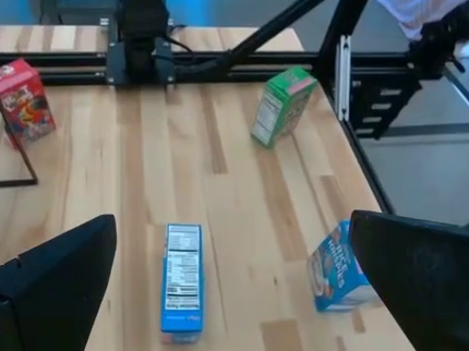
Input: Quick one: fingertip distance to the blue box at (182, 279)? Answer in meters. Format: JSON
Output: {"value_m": 0.305}
